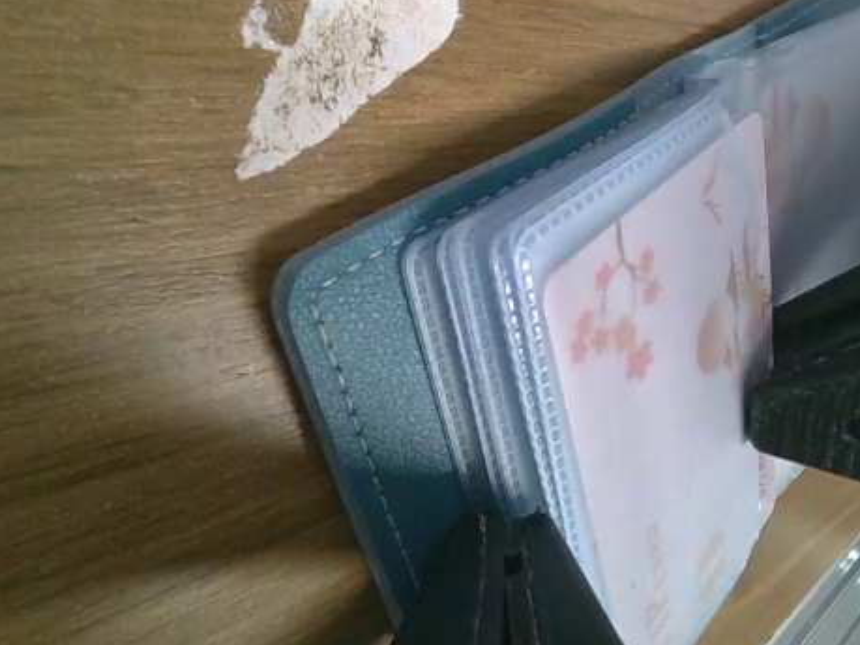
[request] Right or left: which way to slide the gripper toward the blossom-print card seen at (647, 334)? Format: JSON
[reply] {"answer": "right"}
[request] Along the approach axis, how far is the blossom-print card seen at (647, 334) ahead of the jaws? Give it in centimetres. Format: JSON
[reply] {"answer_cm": 1.6}
